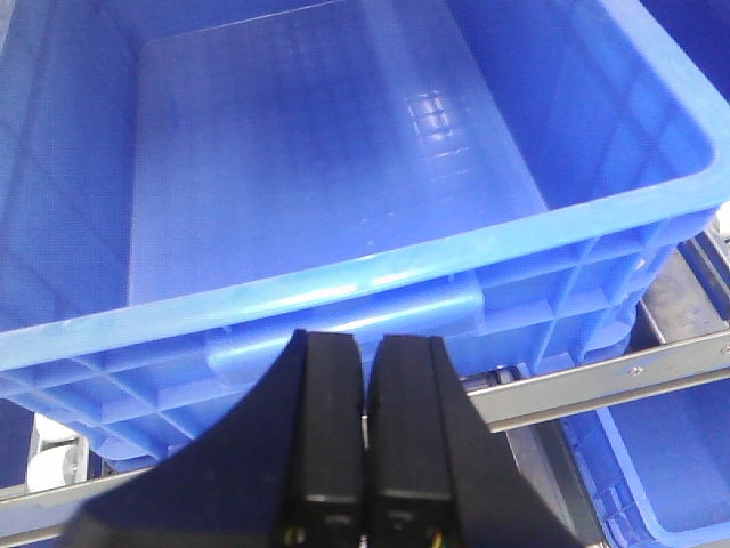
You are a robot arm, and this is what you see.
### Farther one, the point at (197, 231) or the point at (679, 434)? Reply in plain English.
Of the point at (197, 231) and the point at (679, 434), the camera is farther from the point at (679, 434).

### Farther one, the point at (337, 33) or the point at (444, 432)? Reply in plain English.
Of the point at (337, 33) and the point at (444, 432), the camera is farther from the point at (337, 33).

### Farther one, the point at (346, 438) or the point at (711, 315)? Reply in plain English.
Of the point at (346, 438) and the point at (711, 315), the camera is farther from the point at (711, 315).

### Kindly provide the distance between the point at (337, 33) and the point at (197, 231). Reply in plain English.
Straight-line distance, the point at (337, 33) to the point at (197, 231): 24.9 cm.

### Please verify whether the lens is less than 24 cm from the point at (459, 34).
no

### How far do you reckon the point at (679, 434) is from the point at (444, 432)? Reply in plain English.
A string stretched from the point at (679, 434) to the point at (444, 432) would measure 84.7 cm.

